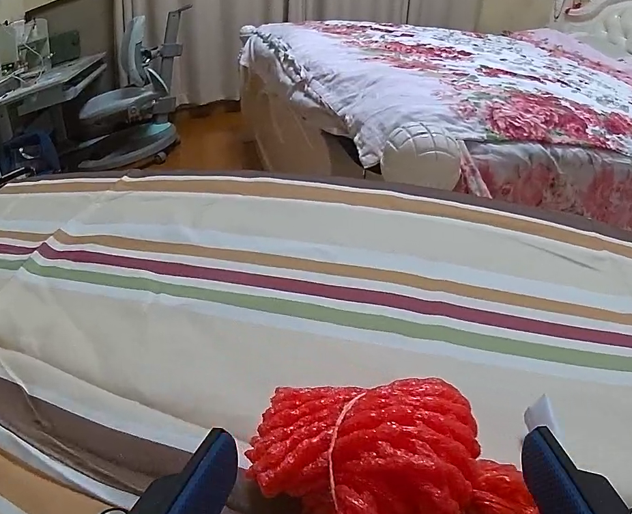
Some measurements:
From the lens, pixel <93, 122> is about 189 cm away.
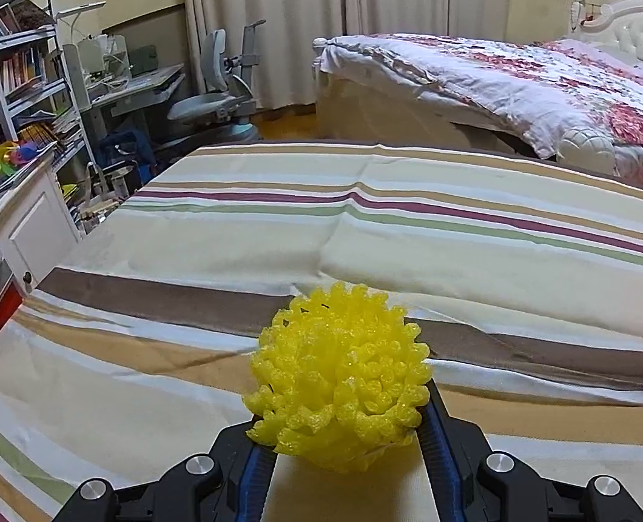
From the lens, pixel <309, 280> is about 22 cm away.
